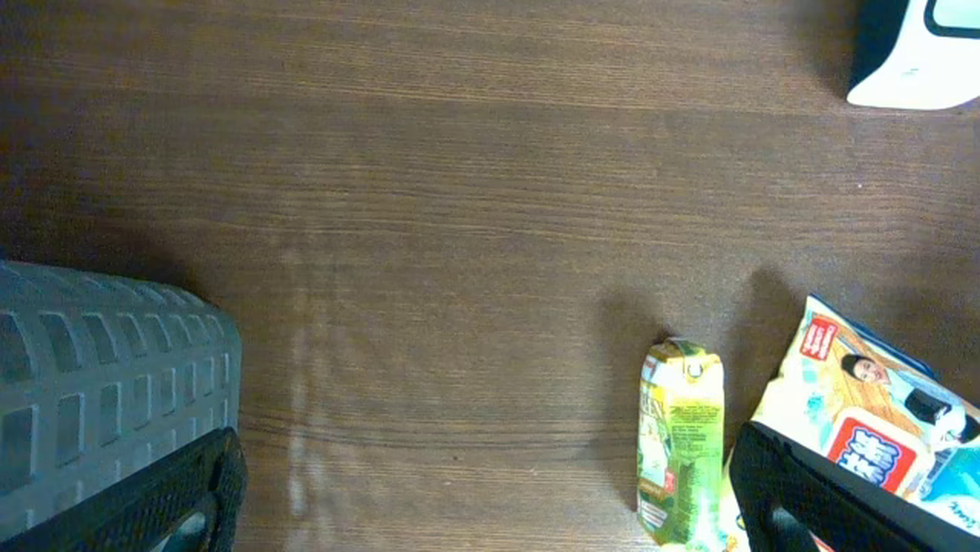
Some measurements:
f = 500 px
Identify whether the end effector should move up or down in the wrist image to point at the white barcode scanner at (916, 52). up
Still short of the white barcode scanner at (916, 52) after the jaws advance 13 centimeters straight ahead? yes
The white barcode scanner at (916, 52) sits on which side of the fingers, left or right? right
